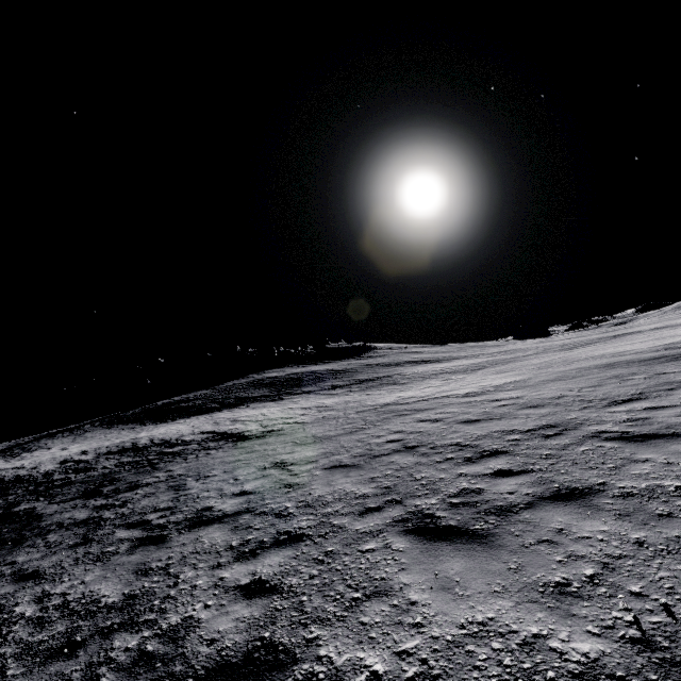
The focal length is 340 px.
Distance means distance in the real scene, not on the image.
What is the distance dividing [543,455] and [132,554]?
7.67 metres

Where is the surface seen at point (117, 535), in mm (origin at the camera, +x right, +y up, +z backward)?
(-4946, -4332, -7555)

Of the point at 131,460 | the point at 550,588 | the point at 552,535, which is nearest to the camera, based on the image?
the point at 550,588

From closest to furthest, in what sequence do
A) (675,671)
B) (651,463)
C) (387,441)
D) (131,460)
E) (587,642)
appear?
(675,671) → (587,642) → (651,463) → (387,441) → (131,460)

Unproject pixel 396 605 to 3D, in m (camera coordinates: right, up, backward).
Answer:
(0.54, -2.58, -3.30)

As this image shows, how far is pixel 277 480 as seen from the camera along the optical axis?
8414 millimetres

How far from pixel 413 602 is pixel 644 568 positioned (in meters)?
2.06

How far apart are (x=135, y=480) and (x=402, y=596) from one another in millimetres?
13071

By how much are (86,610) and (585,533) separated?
657cm

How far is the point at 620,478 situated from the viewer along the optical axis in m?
4.58

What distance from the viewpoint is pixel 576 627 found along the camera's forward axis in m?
2.62

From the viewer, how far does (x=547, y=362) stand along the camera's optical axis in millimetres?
22016

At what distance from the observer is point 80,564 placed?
6.55 m

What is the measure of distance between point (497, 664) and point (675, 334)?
28572 mm

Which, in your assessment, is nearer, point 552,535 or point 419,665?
point 419,665

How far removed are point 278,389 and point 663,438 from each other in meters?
39.5

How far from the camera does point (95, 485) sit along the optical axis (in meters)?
13.9

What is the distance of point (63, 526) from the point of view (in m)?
9.46

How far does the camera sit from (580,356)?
67.9 ft

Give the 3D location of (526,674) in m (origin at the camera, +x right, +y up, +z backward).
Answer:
(1.29, -2.32, -2.37)

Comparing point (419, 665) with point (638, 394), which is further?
point (638, 394)

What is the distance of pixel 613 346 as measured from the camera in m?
23.4

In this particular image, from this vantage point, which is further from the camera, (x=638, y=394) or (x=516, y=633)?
(x=638, y=394)
